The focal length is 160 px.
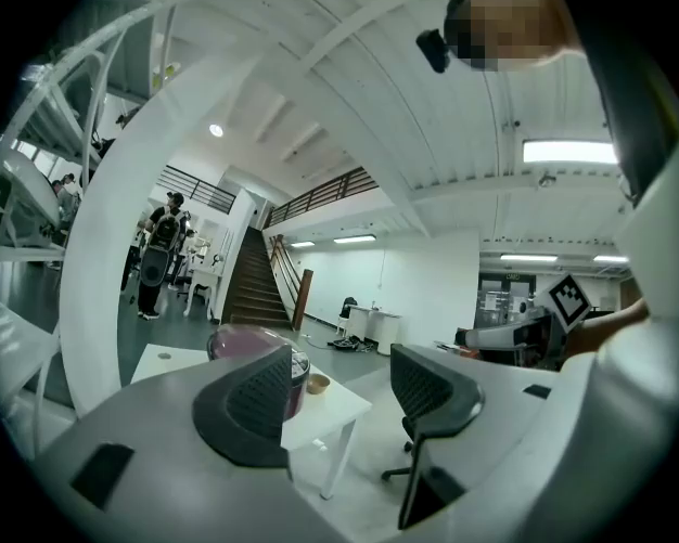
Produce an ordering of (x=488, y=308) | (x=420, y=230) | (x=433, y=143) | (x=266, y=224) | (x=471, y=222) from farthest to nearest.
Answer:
(x=266, y=224)
(x=488, y=308)
(x=420, y=230)
(x=471, y=222)
(x=433, y=143)

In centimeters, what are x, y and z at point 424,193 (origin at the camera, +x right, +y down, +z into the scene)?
(119.7, -110.2, 201.3)

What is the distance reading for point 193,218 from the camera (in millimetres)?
4377

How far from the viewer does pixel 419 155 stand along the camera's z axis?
5.066 feet

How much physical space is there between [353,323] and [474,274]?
8.111 feet

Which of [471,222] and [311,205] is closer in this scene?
[471,222]

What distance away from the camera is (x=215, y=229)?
15.973 feet

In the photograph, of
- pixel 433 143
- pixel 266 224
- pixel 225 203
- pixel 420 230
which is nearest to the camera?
pixel 433 143

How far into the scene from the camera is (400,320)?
3.061 metres

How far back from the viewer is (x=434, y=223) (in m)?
2.848

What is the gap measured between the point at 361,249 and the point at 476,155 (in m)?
3.186

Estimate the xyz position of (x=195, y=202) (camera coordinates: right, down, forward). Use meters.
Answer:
(-4.926, -2.355, 4.294)

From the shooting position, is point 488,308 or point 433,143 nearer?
point 433,143

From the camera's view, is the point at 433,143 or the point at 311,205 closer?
the point at 433,143

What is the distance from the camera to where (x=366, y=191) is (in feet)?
9.196

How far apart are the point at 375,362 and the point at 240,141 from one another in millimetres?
8073

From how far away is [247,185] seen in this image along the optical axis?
5.551 meters

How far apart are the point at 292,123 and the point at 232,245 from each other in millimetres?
4923

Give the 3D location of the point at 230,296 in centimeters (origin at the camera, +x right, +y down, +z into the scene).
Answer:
(-170.6, 39.5, 228.5)

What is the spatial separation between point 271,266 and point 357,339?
3188 millimetres

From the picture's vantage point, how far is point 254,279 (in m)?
3.709

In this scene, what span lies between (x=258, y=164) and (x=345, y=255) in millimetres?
5207

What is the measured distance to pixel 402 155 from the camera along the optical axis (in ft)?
5.299
